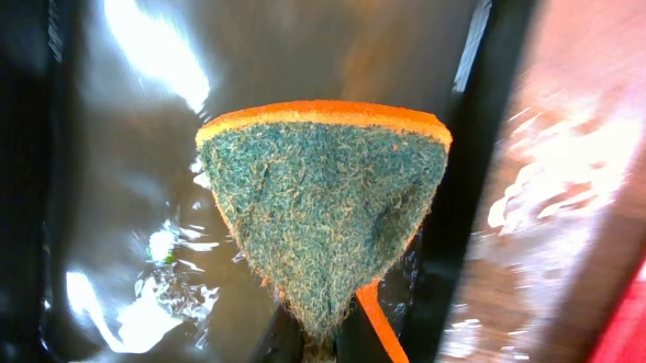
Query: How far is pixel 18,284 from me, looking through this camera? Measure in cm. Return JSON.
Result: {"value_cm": 15.2}
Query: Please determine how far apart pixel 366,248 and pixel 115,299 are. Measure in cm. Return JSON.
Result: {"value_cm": 15.2}
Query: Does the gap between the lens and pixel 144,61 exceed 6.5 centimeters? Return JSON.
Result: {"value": true}
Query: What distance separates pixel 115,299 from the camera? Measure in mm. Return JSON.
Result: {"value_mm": 172}
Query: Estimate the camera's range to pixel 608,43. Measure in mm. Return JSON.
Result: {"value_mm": 161}
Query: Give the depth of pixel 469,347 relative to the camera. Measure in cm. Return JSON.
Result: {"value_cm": 19.1}
